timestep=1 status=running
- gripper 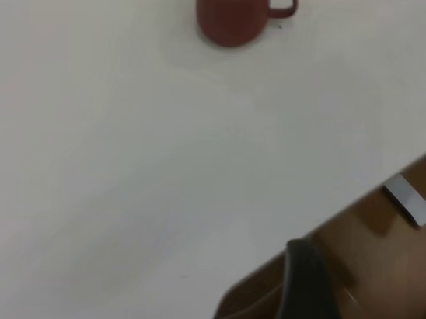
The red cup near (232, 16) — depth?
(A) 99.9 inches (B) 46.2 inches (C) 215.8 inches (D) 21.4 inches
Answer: D
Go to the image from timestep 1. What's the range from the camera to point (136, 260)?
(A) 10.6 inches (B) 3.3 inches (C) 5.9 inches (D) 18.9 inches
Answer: D
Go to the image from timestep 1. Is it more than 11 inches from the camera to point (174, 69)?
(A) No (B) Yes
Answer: B
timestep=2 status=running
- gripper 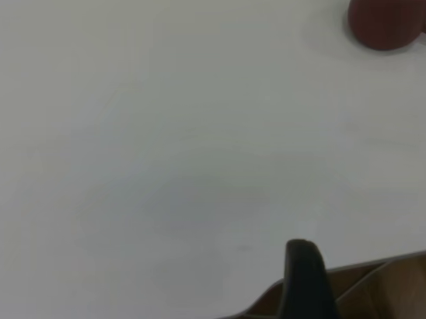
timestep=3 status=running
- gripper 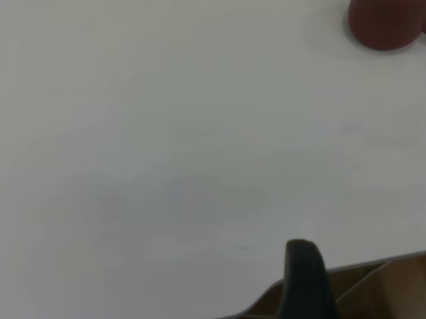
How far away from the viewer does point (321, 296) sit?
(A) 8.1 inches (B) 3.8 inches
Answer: B
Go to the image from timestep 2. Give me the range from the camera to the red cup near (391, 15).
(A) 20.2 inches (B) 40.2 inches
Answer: A
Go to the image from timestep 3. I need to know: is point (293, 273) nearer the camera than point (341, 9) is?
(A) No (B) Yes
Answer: B
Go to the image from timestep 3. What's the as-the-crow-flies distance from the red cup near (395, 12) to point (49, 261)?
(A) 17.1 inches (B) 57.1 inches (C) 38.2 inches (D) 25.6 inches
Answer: A
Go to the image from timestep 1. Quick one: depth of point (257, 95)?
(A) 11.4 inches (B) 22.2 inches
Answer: B
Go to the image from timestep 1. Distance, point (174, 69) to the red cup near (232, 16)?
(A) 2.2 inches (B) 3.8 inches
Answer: B
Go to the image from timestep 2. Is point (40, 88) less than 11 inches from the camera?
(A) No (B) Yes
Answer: A
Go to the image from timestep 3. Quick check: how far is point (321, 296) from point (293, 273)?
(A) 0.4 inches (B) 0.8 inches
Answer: A
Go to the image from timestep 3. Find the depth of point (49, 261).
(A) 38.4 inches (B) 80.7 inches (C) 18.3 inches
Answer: C
